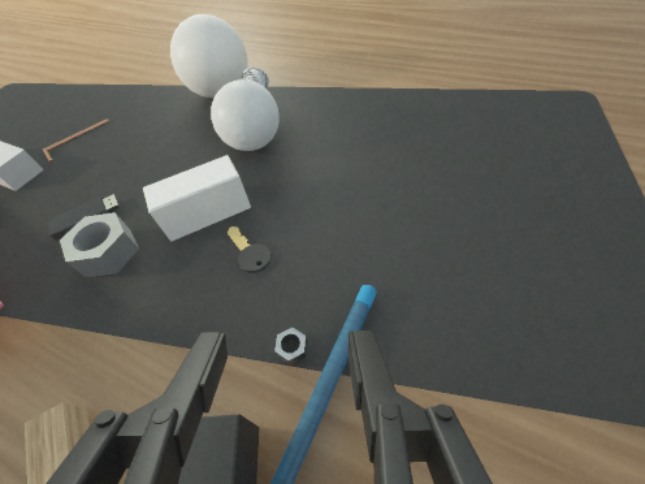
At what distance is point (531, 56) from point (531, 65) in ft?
0.06

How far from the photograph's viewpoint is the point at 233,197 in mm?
244

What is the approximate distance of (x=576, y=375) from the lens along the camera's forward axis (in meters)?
0.17

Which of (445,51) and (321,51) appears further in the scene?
(321,51)

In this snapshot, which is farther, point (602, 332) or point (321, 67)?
point (321, 67)

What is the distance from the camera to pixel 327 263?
22.4 centimetres

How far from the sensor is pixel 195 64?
0.31m

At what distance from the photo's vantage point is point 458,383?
174 mm

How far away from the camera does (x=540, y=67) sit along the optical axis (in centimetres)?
34.1

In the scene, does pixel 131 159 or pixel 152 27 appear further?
pixel 152 27

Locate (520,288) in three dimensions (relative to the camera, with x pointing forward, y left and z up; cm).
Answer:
(20.2, -11.7, -2.7)

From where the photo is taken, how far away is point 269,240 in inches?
9.46

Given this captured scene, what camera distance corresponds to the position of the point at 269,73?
381 mm

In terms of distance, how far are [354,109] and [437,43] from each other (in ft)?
0.51

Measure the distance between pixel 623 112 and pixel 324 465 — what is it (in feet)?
1.16

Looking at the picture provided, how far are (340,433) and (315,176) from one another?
0.18 metres

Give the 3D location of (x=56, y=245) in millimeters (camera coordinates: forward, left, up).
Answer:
(255, 201, -2)
